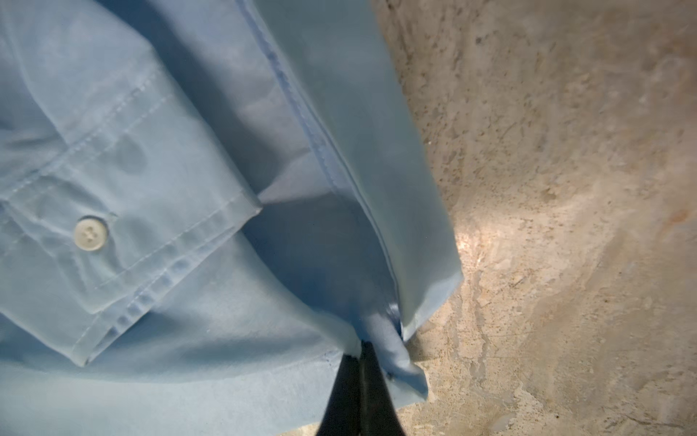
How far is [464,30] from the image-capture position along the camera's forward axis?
0.086 m

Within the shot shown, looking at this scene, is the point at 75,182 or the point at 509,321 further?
the point at 509,321

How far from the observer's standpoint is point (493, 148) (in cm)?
9.8

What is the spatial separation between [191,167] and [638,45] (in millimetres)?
156

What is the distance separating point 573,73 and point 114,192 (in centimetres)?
16.7

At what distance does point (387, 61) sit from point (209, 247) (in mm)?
90

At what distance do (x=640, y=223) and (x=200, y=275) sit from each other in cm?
18.3

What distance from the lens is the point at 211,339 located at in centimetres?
10.9

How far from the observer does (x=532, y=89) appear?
0.090 m

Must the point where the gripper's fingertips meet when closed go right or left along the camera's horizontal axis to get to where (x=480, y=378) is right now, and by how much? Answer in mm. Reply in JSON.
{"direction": "right", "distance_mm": 71}

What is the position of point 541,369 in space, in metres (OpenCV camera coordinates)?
(0.101, 0.080, 0.134)

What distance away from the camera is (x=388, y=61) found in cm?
8.7

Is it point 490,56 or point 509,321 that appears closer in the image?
point 490,56

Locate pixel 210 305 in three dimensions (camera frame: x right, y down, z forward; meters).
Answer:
(-0.062, 0.036, 0.104)

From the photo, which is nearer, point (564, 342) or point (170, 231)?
point (170, 231)

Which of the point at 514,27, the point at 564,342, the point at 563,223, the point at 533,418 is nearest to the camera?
the point at 514,27

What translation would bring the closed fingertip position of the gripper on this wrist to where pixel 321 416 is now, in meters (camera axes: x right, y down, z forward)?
(-0.021, 0.062, 0.051)

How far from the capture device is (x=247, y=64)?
0.266ft

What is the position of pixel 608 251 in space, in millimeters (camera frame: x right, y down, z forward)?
(111, 15, 108)

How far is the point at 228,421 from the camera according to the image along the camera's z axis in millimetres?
143

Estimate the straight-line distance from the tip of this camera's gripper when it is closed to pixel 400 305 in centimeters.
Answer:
2.8

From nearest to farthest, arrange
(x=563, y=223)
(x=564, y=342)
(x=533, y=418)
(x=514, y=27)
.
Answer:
(x=514, y=27) < (x=563, y=223) < (x=564, y=342) < (x=533, y=418)

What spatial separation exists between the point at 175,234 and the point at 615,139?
0.167 metres

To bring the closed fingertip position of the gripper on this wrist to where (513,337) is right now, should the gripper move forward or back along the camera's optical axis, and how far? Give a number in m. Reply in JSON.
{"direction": "forward", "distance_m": 0.034}

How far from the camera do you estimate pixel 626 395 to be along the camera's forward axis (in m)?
0.135

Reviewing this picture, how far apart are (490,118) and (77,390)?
237mm

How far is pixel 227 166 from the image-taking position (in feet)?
0.273
